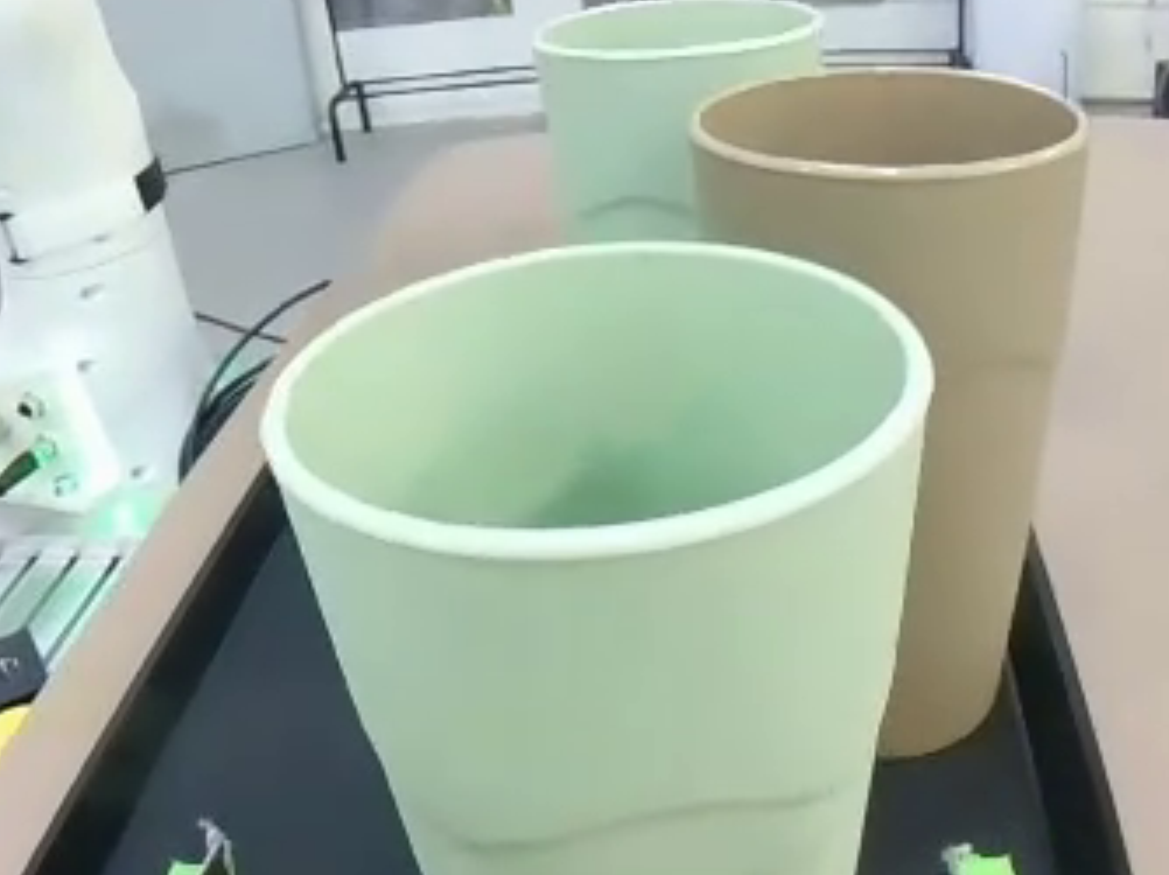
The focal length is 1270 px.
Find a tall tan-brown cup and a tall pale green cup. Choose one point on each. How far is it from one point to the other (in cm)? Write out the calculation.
Tall tan-brown cup: pixel (929, 187), depth ≈ 22.1 cm
Tall pale green cup: pixel (603, 484), depth ≈ 21.1 cm
Offset in the image plane ≈ 8.2 cm
Depth offset = 22.1 - 21.1 = 1.0 cm
Distance = √(offset in the image plane² + depth offset²) = √(8.2² + 1.0²) = 8.3 cm
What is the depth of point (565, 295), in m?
0.197
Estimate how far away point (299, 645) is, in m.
0.381
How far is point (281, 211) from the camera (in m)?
3.508
